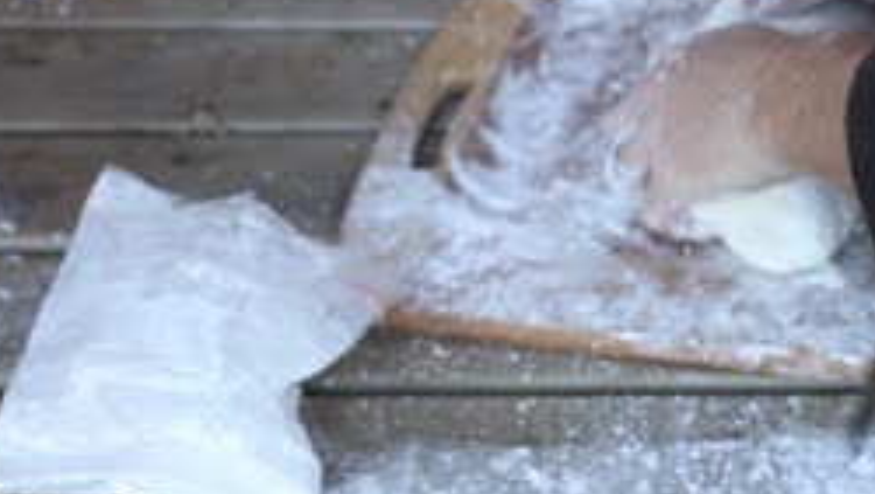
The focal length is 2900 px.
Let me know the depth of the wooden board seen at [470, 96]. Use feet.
5.4 feet.
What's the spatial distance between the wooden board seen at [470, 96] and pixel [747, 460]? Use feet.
1.0 feet.
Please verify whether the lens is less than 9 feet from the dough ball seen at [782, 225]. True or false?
True.
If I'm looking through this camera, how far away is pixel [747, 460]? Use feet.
4.8 feet.
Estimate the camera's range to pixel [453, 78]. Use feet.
5.5 feet.
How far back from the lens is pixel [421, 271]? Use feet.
5.0 feet.
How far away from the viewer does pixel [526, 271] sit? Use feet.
5.1 feet.
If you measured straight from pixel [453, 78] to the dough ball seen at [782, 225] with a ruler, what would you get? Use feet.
0.9 feet.
